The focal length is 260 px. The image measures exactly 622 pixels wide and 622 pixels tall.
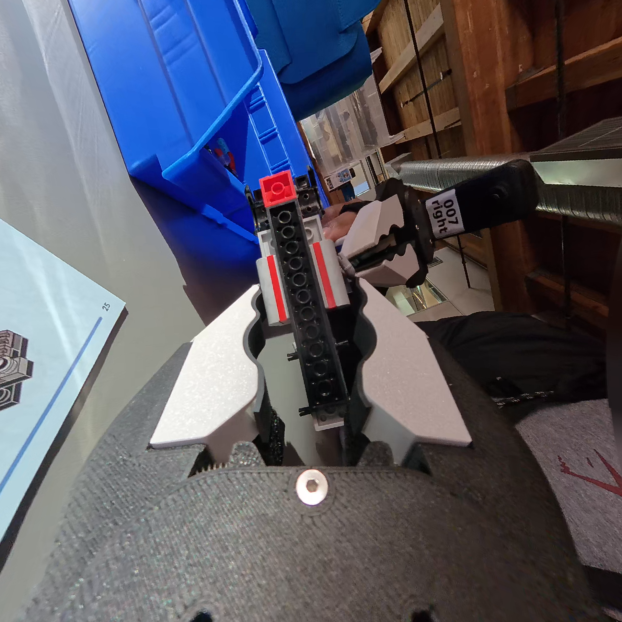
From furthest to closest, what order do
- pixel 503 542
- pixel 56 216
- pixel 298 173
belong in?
pixel 298 173 > pixel 56 216 > pixel 503 542

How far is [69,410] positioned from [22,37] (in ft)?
0.60

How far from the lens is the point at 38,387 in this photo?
0.271 feet

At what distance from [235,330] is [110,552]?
6.3cm

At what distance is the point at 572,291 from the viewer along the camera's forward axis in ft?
10.44

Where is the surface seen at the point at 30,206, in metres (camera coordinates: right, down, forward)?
(-0.110, -0.041, 0.102)

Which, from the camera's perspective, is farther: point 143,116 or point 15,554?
point 143,116

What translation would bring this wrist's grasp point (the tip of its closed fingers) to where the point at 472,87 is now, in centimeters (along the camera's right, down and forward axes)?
(179.9, -248.1, 276.1)

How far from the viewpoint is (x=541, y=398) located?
0.30 metres

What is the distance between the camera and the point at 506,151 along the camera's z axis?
10.445 feet

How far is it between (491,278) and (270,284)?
16.269 feet

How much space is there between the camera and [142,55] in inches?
5.99

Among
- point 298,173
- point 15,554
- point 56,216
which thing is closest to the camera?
point 15,554

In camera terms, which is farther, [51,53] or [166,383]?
[51,53]

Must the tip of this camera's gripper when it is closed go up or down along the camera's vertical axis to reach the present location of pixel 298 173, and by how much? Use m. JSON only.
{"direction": "up", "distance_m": 0.161}

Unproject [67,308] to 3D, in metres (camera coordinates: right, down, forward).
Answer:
(-0.093, -0.001, 0.100)

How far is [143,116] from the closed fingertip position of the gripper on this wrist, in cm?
14.0

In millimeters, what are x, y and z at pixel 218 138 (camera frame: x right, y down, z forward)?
(-123, -228, 346)

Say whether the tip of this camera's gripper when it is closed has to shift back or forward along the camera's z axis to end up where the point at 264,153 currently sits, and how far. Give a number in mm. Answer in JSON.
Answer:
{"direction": "forward", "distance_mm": 189}

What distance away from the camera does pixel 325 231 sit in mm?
216

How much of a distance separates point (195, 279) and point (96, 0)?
18.0 cm

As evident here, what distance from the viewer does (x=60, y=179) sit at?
0.12 meters

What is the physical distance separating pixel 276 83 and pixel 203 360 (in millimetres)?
402

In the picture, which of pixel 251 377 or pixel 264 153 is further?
pixel 264 153

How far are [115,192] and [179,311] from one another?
7.4 cm

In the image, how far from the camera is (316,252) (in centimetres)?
11.8

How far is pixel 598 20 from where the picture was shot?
2117 mm
